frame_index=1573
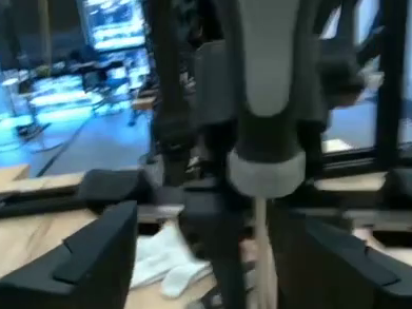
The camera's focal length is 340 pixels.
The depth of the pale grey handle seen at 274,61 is 0.12 m.
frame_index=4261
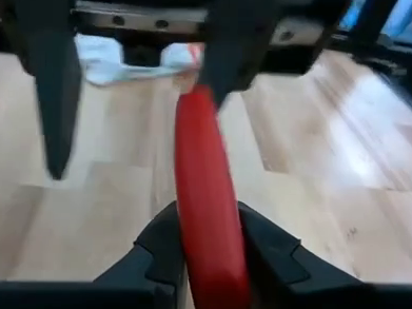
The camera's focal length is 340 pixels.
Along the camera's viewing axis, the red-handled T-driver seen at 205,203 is 0.08 m out.
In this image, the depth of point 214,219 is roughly 0.08 m.
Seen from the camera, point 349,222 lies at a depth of 0.25 m.
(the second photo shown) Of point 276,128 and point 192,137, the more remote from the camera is point 276,128.
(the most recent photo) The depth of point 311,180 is 0.28 m.
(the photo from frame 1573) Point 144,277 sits 0.41 m from the camera.
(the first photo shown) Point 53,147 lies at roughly 3.42 m from the camera.
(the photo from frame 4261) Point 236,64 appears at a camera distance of 0.13 m.
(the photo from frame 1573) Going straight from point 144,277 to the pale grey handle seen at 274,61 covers 0.35 m.
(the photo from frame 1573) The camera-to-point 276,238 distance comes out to 0.10 m.
